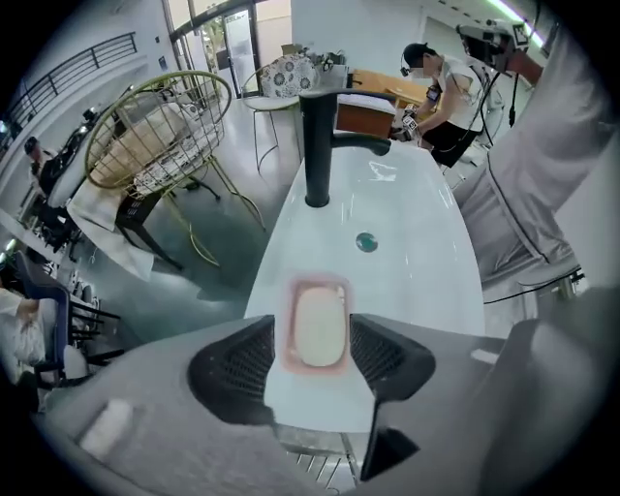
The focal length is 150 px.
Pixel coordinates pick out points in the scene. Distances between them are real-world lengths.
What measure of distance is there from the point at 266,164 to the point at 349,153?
1.003m

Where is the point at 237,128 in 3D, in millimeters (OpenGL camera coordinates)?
(-996, 1528, -1501)

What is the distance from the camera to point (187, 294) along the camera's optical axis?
2.049ft

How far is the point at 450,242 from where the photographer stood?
242 millimetres

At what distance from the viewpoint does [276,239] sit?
0.236 meters

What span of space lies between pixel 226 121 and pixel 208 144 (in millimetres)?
2229

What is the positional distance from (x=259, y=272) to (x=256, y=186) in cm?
97.4

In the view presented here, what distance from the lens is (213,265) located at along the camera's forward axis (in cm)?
70.9

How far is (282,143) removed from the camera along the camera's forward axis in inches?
50.65

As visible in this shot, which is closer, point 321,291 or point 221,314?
point 321,291

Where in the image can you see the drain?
(367, 243)

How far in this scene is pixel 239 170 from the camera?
3.547 ft

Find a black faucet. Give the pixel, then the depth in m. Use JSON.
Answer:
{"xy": [319, 146], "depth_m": 0.175}

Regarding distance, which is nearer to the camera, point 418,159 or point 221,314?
point 418,159

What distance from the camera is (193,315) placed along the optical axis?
1.915 feet

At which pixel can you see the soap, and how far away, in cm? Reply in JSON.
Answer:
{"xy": [320, 326], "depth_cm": 17.9}

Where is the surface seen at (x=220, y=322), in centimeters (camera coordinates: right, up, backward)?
(-44.9, -37.4, -58.9)

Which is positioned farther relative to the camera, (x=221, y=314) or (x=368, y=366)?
(x=221, y=314)

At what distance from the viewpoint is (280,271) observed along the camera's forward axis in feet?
0.695

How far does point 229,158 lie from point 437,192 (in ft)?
5.171
